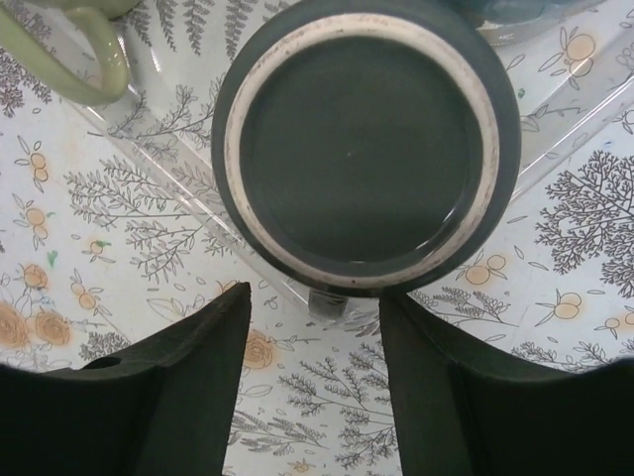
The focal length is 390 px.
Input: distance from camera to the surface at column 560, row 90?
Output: 0.162 m.
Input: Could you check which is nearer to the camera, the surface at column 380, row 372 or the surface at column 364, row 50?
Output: The surface at column 364, row 50.
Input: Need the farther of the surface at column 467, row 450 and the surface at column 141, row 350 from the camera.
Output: The surface at column 141, row 350.
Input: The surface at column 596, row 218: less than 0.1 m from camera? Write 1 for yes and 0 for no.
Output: 0
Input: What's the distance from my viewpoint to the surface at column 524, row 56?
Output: 0.160 m.
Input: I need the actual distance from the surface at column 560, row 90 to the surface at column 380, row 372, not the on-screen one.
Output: 0.169 m.
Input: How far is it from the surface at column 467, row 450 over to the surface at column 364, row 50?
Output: 0.083 m.
